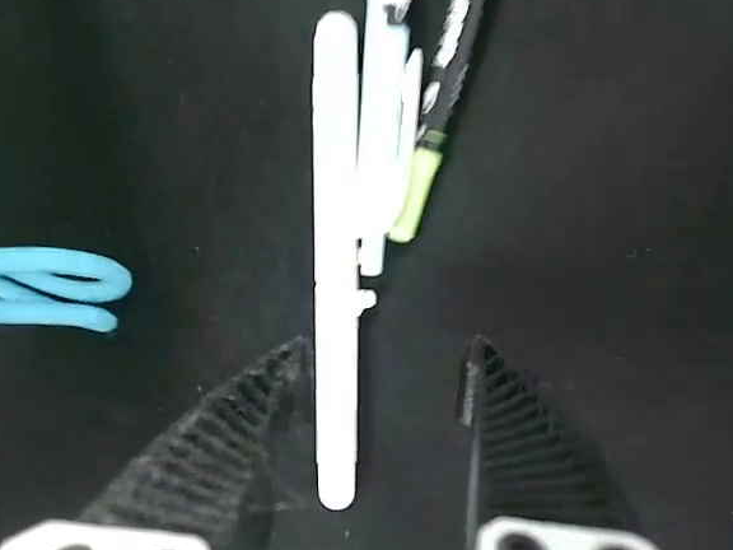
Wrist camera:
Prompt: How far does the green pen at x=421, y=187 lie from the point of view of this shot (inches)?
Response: 6.7 inches from the camera.

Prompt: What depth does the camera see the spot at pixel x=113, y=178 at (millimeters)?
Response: 173 millimeters, roughly.

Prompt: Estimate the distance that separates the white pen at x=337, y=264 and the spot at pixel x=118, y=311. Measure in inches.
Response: 2.8 inches or so.

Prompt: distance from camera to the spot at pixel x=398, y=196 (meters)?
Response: Close to 0.167 meters.

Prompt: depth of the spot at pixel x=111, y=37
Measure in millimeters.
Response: It's about 165 millimeters away.

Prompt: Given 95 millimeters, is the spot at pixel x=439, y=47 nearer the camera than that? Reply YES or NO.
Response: NO.

